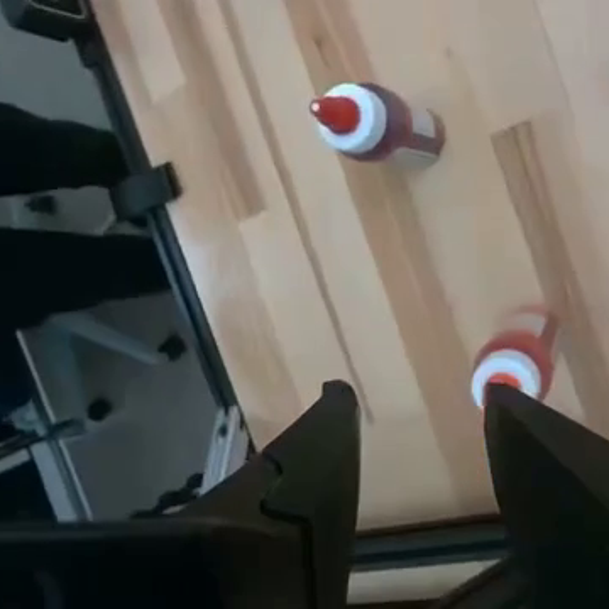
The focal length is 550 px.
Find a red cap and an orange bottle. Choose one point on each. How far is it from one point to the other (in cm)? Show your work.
Red cap: at (332, 109), depth ≈ 22.7 cm
Orange bottle: at (513, 361), depth ≈ 23.0 cm
Offset in the image plane ≈ 12.9 cm
Depth offset = 23.0 - 22.7 = 0.3 cm
Distance = √(offset in the image plane² + depth offset²) = √(12.9² + 0.3²) = 12.9 cm
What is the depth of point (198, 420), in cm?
149.2
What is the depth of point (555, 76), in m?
0.285
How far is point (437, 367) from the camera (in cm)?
34.1
